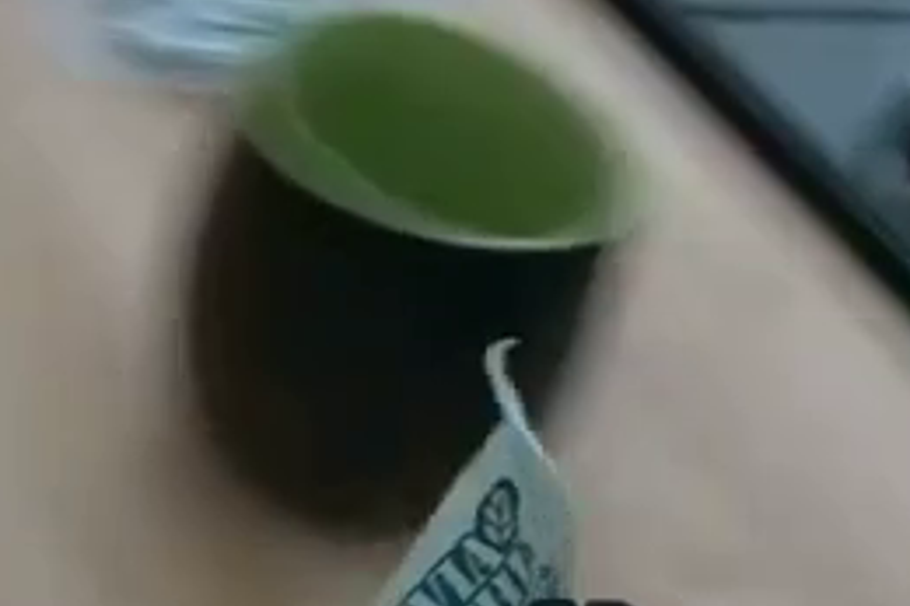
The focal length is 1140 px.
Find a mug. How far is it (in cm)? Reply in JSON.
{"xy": [414, 218], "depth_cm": 21.2}
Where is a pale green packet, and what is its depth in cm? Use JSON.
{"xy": [484, 565], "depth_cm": 11.9}
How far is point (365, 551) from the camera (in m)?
0.290
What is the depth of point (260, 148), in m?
0.215
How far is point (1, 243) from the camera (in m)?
0.315
